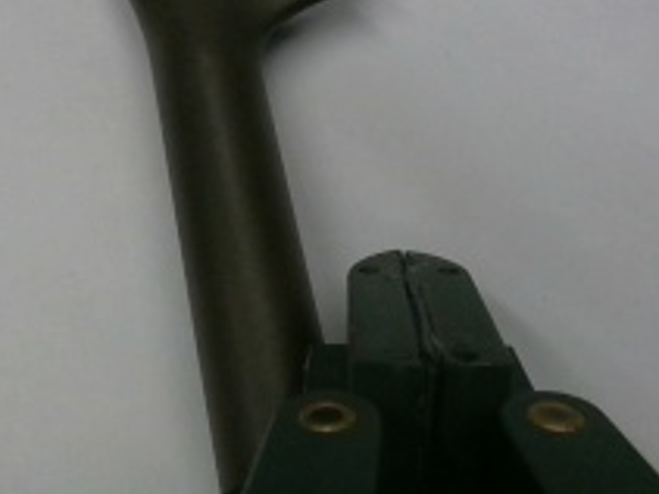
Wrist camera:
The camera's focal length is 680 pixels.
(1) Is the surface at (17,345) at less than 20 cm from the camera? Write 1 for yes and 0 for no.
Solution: 1
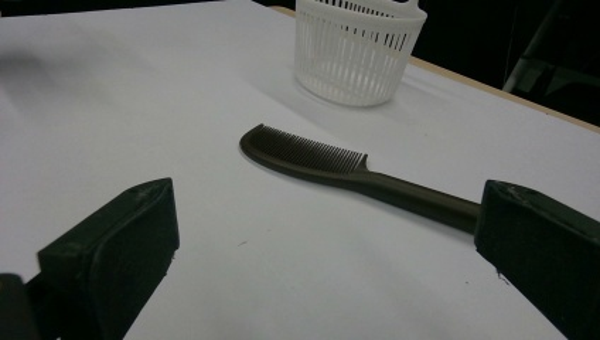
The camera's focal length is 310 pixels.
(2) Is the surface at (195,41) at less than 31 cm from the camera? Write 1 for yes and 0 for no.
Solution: 0
